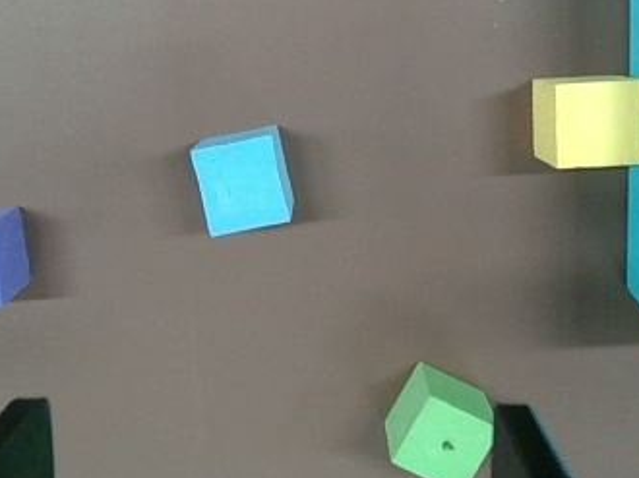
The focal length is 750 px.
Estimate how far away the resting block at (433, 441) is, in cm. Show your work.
True size ~ 7.5 cm
Edge pixels: (418, 474), (462, 383)
Size in pixels = sqrt((462 - 418)**2 + (474 - 383)**2) = 101 px
Distance = focal length * true size / size in pixels = 750 * 7.5 / 101 = 55.7 cm
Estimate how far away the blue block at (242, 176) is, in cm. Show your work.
True size ~ 6.6 cm
Edge pixels: (233, 135), (253, 228)
Size in pixels = sqrt((253 - 233)**2 + (228 - 135)**2) = 95 px
Distance = focal length * true size / size in pixels = 750 * 6.6 / 95 = 52.1 cm
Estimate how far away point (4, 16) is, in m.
0.559
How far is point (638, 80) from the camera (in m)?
0.513
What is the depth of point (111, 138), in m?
0.573
